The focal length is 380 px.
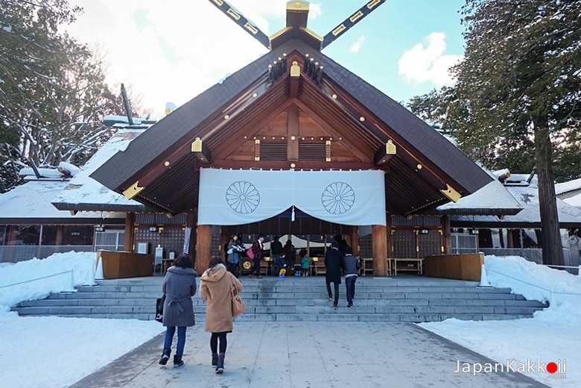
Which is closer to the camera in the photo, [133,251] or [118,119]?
[133,251]

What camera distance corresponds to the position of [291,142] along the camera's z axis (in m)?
12.1

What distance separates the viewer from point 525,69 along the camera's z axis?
10.9 metres

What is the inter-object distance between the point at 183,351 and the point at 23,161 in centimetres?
2406

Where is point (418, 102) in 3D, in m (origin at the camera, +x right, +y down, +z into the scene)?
(9.63, -6.84, 28.73)

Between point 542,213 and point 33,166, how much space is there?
23070mm

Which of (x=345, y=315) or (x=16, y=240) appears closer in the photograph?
(x=345, y=315)

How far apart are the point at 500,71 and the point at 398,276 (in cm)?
749

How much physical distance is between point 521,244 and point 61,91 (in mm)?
18756

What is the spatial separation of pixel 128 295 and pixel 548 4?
13.4 m

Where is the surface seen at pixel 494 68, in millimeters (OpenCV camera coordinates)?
(5891, -3629, 11086)

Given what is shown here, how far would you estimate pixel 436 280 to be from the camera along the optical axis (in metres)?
11.9

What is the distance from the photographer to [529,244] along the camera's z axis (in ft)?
57.5

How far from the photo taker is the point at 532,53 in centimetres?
1089

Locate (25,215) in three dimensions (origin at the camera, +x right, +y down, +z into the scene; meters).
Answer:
(-11.18, 0.90, 16.19)

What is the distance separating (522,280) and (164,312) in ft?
29.6

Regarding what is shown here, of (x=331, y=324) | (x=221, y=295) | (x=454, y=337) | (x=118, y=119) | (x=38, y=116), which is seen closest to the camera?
(x=221, y=295)

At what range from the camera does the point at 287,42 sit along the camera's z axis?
10.3m

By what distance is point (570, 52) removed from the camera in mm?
9078

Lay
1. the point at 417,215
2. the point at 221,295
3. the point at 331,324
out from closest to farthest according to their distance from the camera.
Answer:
the point at 221,295, the point at 331,324, the point at 417,215

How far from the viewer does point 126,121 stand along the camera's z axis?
19688mm

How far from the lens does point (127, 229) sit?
15.5 meters

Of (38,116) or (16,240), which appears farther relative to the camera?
(16,240)
